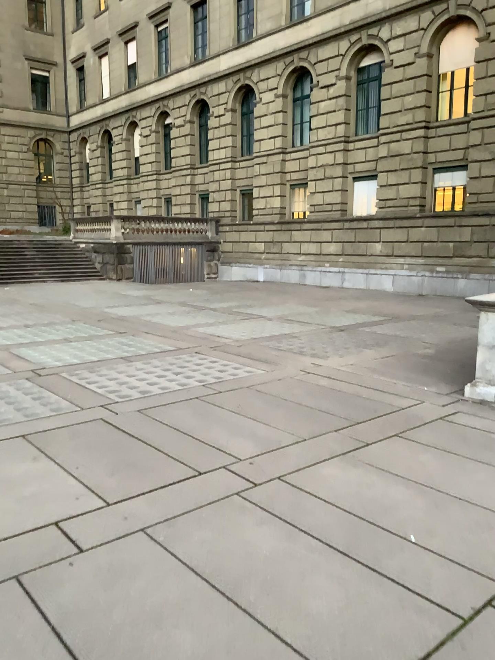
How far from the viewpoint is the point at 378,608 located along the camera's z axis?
2598 mm

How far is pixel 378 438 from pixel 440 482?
2.96 ft

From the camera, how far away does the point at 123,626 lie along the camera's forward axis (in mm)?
2447

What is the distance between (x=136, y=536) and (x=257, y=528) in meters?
0.72

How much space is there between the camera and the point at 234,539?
3.20 metres

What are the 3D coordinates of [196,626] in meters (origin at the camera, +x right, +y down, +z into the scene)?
(-0.23, 1.36, 2.45)

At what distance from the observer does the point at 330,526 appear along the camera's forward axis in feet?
11.0

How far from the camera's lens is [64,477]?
13.1 ft

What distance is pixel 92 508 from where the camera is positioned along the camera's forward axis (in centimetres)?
355

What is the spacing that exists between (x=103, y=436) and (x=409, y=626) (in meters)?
3.09

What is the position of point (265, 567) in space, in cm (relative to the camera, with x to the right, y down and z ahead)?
(10, 131, 292)

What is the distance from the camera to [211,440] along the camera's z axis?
187 inches

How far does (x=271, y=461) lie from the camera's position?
4324 millimetres

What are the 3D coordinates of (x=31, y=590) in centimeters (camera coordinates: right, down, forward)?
(-106, 131, 268)

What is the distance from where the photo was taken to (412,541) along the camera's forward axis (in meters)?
3.18
